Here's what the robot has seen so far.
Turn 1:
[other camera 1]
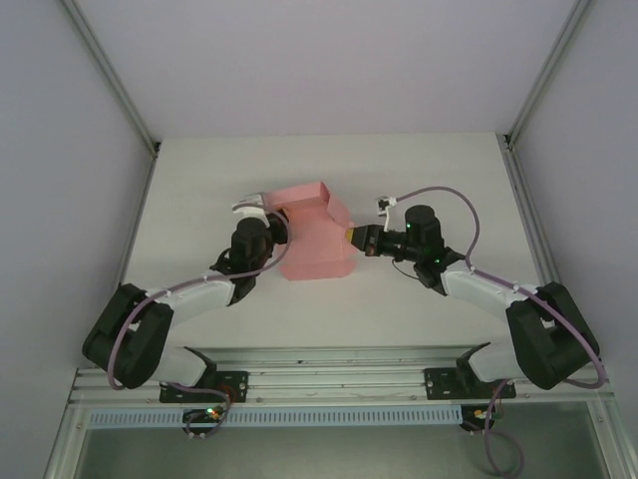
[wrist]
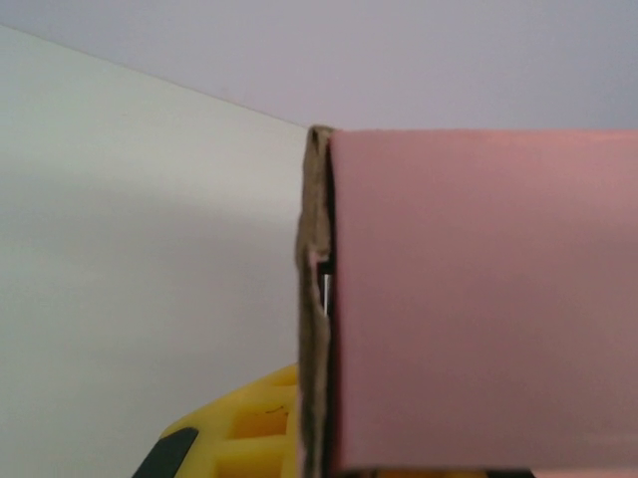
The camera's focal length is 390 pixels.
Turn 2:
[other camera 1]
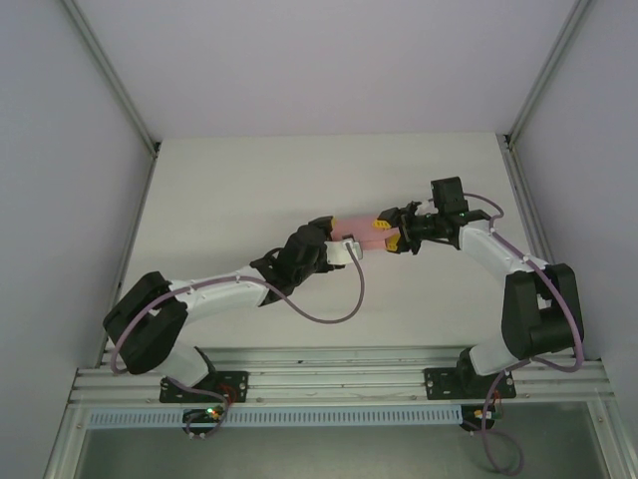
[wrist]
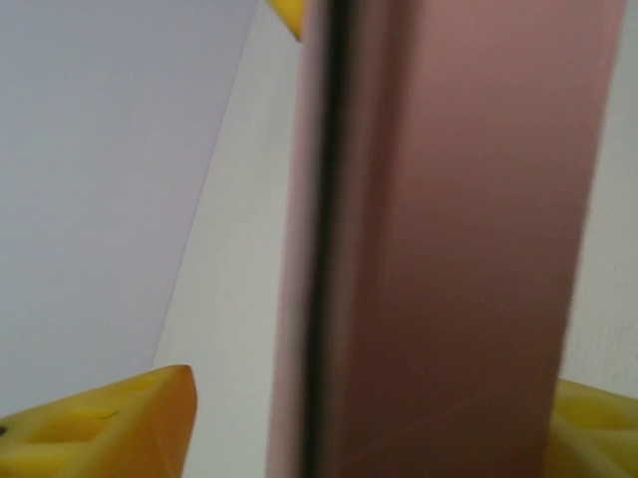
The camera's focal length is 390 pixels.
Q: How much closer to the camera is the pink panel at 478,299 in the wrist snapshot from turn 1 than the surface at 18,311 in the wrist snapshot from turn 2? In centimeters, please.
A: 40.2
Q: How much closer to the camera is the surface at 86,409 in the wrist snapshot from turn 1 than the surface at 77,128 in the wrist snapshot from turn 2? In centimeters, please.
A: 25.8
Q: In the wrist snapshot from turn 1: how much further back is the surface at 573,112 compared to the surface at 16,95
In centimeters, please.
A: 18.2
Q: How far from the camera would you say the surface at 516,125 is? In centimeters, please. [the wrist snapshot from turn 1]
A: 52.3
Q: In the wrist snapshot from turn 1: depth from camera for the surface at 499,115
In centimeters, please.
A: 51.7
